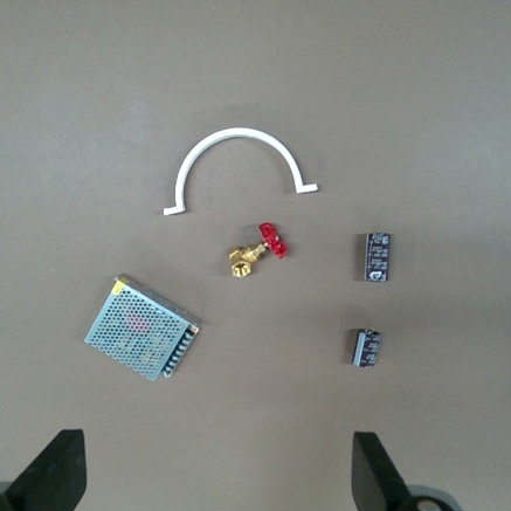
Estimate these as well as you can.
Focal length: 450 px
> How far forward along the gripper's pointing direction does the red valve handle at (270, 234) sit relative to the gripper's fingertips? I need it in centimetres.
About 41.5cm, forward only.
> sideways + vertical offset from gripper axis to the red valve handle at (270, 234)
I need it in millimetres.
You'd move 39mm to the right and 90mm up.
